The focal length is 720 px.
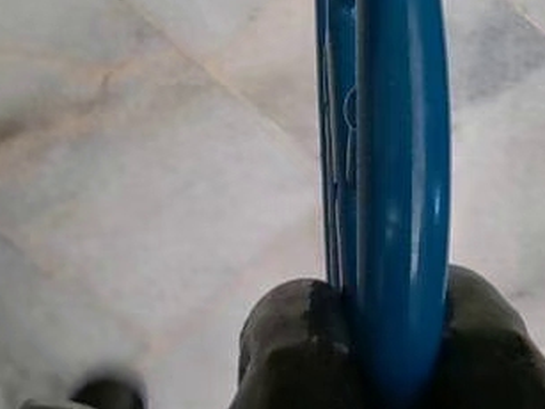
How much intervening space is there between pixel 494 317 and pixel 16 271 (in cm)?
61.6

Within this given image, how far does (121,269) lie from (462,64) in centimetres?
38.4

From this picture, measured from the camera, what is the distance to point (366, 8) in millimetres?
73

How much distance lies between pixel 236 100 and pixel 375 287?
62.6 centimetres

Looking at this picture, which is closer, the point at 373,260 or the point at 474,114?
the point at 373,260

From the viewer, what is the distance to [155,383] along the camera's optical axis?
631 millimetres

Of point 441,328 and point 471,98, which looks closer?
point 441,328

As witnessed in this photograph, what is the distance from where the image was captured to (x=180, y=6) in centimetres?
69.3

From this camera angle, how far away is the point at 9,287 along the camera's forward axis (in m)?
0.630

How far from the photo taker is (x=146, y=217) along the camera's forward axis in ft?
2.151

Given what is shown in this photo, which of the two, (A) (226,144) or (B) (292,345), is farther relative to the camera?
(A) (226,144)

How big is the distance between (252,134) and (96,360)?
252 millimetres

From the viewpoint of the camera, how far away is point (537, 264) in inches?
27.65

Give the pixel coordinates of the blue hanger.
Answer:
(389, 125)

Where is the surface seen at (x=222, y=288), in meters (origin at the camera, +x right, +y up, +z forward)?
(-0.046, -0.078, 0.654)

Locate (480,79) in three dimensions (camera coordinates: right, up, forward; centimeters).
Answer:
(20.3, 12.1, 72.3)

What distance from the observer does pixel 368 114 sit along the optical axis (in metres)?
0.072

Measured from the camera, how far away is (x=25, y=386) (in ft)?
2.020
